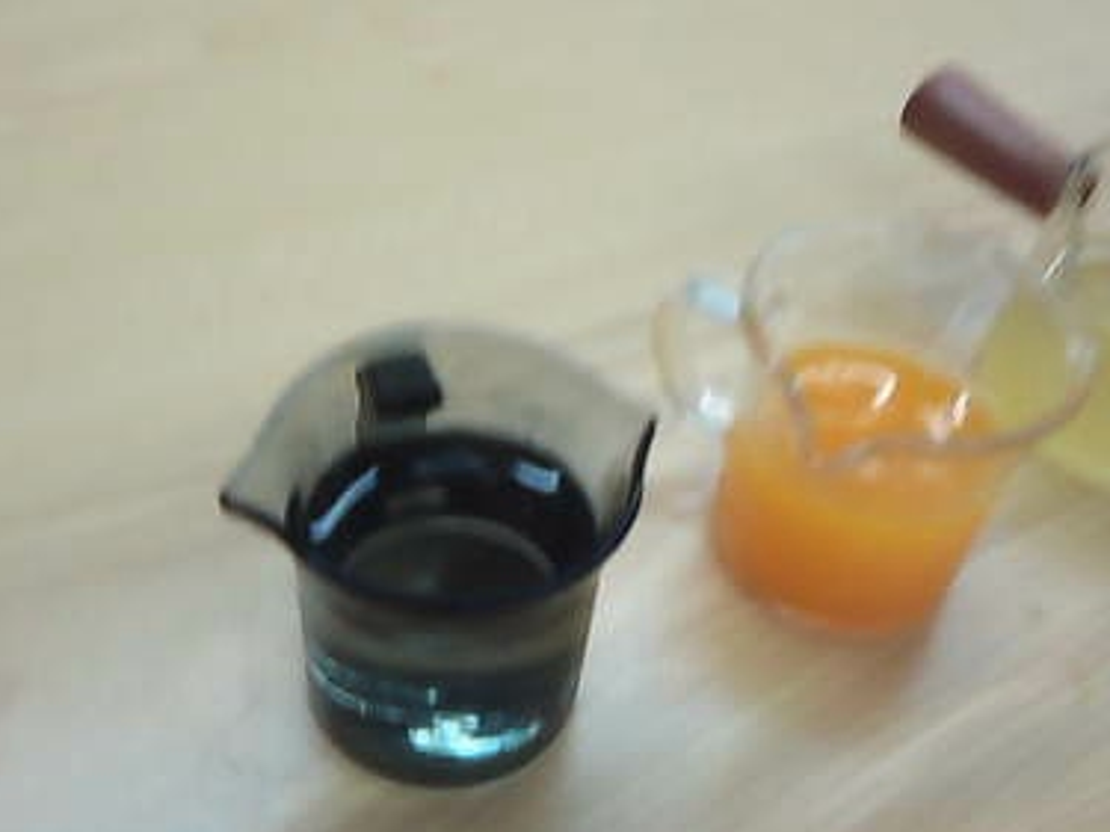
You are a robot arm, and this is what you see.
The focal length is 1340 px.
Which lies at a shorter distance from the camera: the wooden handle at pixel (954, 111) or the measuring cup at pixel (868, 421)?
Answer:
measuring cup
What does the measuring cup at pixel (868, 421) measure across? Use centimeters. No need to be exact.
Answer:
7
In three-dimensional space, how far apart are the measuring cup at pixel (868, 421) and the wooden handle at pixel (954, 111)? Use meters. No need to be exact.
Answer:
0.10
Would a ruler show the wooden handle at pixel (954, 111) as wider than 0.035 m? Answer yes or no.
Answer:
no
